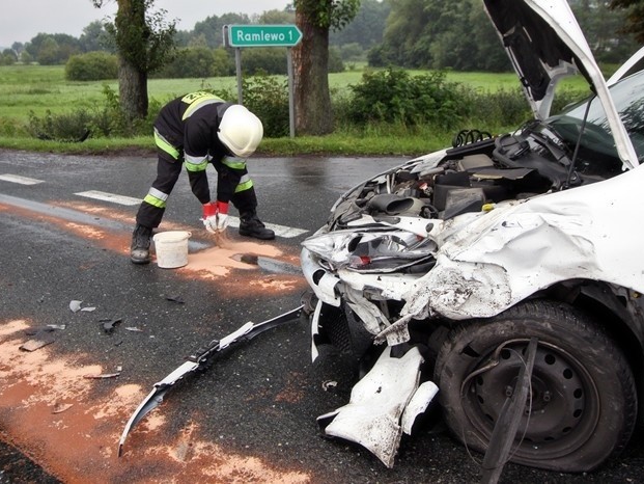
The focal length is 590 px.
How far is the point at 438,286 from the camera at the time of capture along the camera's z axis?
2.36 meters

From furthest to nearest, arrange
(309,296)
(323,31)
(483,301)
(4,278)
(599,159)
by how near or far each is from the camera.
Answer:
(323,31)
(4,278)
(309,296)
(599,159)
(483,301)

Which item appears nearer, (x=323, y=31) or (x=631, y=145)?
(x=631, y=145)

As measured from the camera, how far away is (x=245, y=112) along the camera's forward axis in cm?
482

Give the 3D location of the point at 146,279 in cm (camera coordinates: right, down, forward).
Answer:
(-143, 31, 484)

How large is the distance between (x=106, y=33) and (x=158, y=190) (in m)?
10.7

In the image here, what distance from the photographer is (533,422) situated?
242cm

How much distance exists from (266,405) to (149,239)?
280 cm

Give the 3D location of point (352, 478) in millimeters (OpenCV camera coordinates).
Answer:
(124, 972, 2436)

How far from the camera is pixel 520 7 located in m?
2.94

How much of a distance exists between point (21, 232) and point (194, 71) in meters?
35.1

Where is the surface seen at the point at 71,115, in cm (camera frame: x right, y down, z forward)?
(-639, -321, 1516)

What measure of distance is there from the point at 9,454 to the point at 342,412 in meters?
1.51

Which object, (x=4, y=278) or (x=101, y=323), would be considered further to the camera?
(x=4, y=278)

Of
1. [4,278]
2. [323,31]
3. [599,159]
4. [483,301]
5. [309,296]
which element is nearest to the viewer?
[483,301]

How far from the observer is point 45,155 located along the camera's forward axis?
37.6 feet

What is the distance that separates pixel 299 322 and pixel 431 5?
37.0 meters

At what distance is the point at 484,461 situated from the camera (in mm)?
2164

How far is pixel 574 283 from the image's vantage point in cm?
225

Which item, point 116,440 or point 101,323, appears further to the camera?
point 101,323

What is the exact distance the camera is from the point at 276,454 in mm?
2616

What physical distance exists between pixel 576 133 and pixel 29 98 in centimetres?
3617

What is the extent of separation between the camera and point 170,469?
253 centimetres
